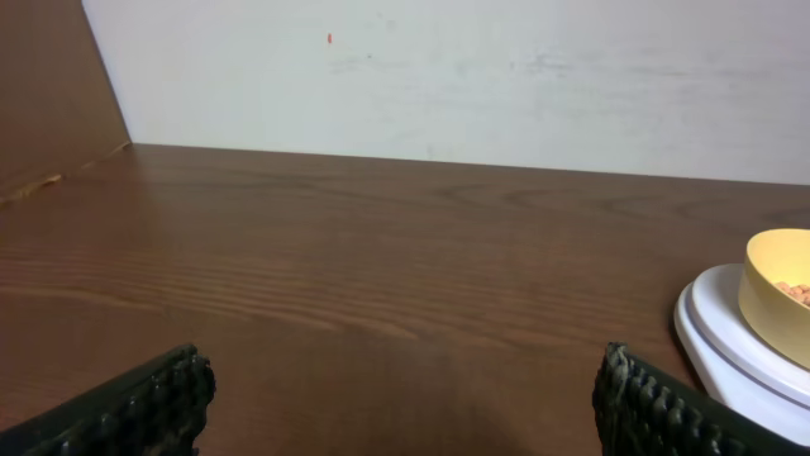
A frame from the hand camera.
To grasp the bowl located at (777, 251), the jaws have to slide right.
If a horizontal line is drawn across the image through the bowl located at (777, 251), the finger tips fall below it.
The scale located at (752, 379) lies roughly 28 centimetres from the fingertips.
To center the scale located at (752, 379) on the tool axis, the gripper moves 22 centimetres right and 13 centimetres down.
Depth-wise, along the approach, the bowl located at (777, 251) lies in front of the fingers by 19 centimetres.
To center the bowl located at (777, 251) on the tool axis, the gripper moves 27 centimetres right and 7 centimetres down.
